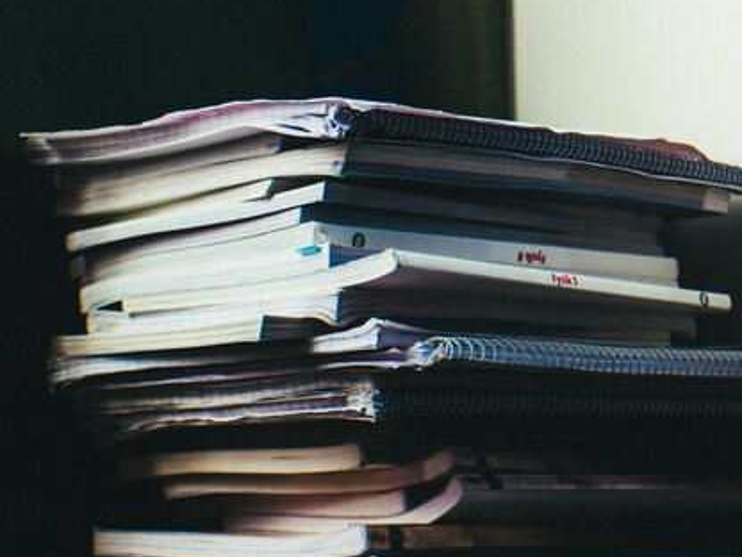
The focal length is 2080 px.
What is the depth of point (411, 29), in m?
1.326
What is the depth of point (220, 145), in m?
1.023
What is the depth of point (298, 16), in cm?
128.1
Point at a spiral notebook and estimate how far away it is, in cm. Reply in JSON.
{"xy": [377, 131], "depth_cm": 96.0}
